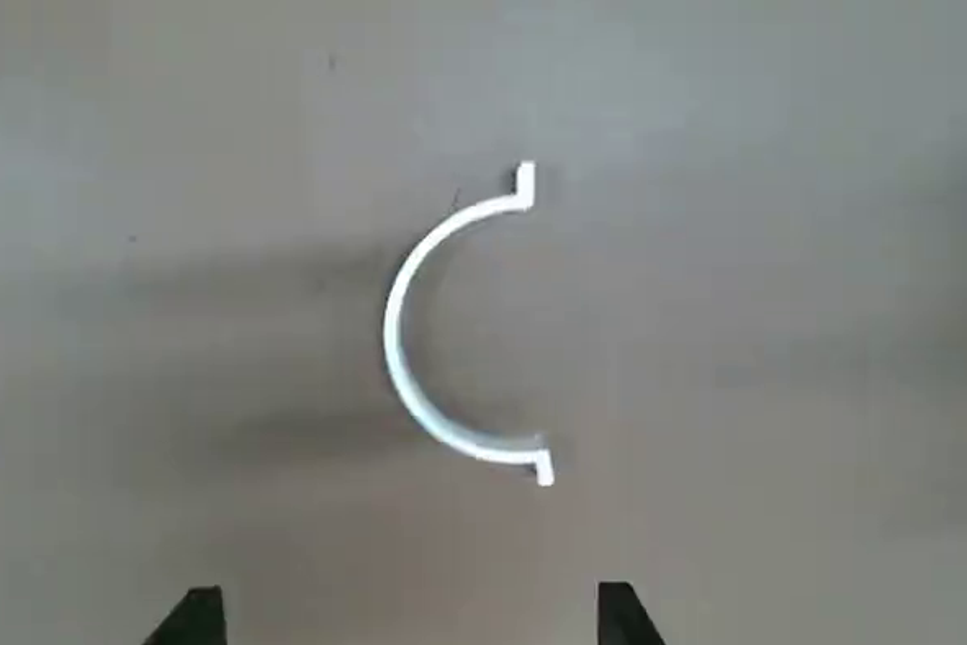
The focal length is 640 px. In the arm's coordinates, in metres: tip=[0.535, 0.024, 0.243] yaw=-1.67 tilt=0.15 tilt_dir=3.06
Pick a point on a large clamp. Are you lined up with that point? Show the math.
Large clamp: at (395, 334)
Where the gripper would land: (438, 353)
Offset right in the image ~ -0.024 m
Offset up in the image ~ 0.014 m
Image right, in the arm's axes = (cos(yaw), sin(yaw)) = (cos(-1.67), sin(-1.67)) = (-0.099, -0.995)
Image up, in the arm's axes = (-sin(yaw), cos(yaw)) = (0.995, -0.099)
Move = offset right * image right + offset up * image up = -0.024 * (-0.099, -0.995) + 0.014 * (0.995, -0.099) = (0.016, 0.022) m
Goal = tip + move = (0.535, 0.024) + (0.016, 0.022) = (0.551, 0.046) m
Length of the move = sqrt(0.016**2 + 0.022**2) = 0.027 m
Lined up (within 0.02 m)? 0.027 >= 0.02, so no
